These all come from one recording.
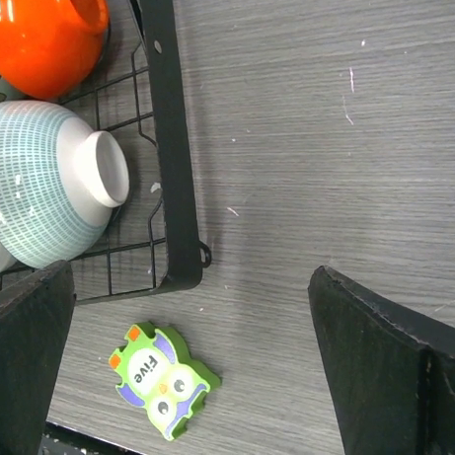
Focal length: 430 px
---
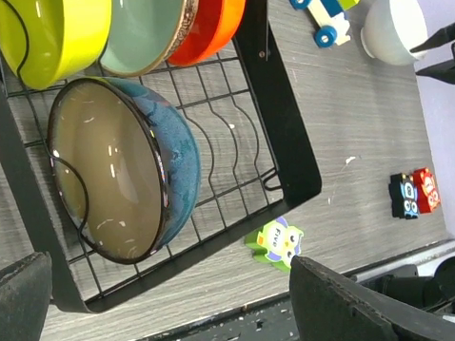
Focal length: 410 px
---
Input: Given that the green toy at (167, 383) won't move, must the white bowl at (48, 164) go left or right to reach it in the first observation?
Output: right
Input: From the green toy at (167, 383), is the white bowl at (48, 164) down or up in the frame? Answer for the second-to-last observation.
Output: up
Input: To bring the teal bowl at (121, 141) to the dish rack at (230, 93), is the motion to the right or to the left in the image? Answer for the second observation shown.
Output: right
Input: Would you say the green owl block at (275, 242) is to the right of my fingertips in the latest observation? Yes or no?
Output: yes
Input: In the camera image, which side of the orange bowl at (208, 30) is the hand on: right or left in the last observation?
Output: left
